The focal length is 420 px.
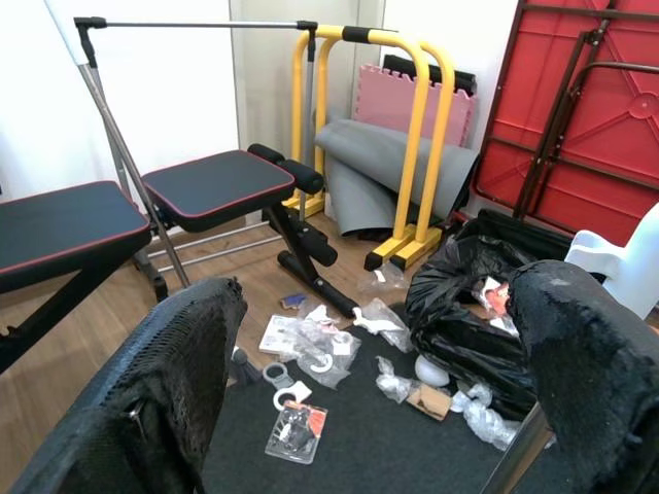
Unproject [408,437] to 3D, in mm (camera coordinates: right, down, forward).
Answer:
(178, 438, 946)

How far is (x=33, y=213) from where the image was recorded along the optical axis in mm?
854

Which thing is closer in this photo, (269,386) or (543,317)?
(543,317)

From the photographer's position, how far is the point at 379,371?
1.092m

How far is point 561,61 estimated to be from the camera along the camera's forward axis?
4.068 feet

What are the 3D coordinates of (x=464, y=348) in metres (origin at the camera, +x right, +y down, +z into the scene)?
(0.329, 0.254, 1.018)

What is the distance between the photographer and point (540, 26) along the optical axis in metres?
1.252

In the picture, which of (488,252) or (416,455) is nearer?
(416,455)

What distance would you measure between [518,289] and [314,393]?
100.4 centimetres

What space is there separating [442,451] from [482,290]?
1.425ft

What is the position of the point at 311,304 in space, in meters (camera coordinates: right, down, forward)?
(-0.054, 0.185, 1.288)

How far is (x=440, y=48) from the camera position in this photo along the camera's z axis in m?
1.239

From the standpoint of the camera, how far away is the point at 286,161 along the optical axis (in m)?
1.043

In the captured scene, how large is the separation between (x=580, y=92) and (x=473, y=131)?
40.2cm

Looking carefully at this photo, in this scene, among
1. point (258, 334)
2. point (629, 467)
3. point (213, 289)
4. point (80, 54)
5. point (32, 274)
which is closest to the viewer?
point (629, 467)

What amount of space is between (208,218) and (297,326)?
1.536 feet

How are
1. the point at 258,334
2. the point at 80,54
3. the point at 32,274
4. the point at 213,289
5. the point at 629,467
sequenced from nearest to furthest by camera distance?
1. the point at 629,467
2. the point at 213,289
3. the point at 32,274
4. the point at 80,54
5. the point at 258,334

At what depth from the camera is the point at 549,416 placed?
0.279ft

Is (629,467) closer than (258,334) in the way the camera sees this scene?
Yes

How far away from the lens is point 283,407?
0.992 m

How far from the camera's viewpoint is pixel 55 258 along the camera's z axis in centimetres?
75.0

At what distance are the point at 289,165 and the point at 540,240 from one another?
2.349 ft

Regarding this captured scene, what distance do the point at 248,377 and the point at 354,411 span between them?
0.900 feet
